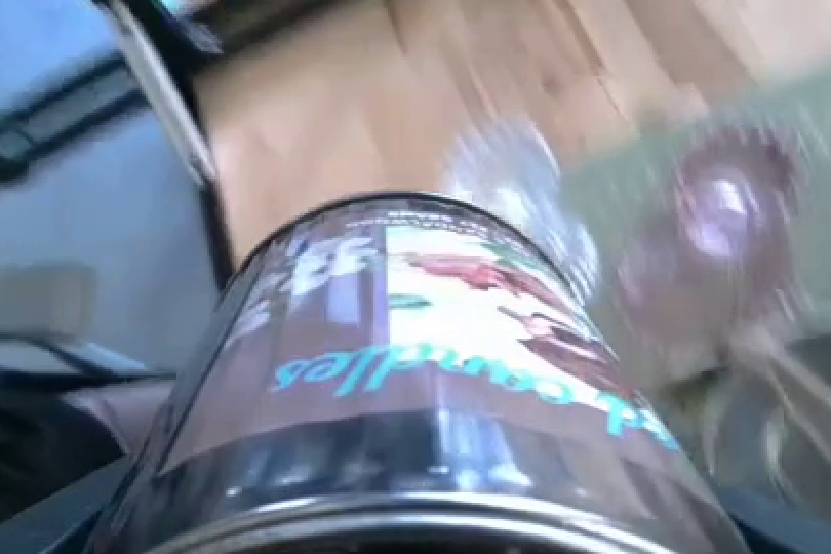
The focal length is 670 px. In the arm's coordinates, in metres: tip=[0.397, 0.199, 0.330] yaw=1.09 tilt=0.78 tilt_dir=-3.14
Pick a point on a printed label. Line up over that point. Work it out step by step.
Printed label: pixel (427, 384)
Spot straight below the gripper: (402, 476)
Error right in the image: about 0.017 m
Error up in the image: about 0.004 m
Image right, in the arm's axes = (cos(yaw), sin(yaw)) = (cos(1.09), sin(1.09)) = (0.462, 0.887)
Image up, in the arm's axes = (-sin(yaw), cos(yaw)) = (-0.887, 0.462)
Move = error right * image right + error up * image up = 0.017 * (0.462, 0.887) + 0.004 * (-0.887, 0.462) = (0.004, 0.017) m
Target = tip + move = (0.397, 0.199) + (0.004, 0.017) = (0.401, 0.216) m
Length of the move = sqrt(0.004^2 + 0.017^2) = 0.017 m
Lined up to begin with (within 0.02 m)? 0.017 < 0.02, so yes
